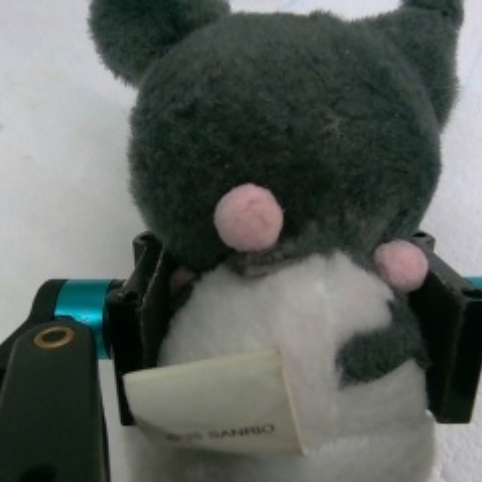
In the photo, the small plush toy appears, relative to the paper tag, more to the right.
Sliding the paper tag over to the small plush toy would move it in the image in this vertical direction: up.
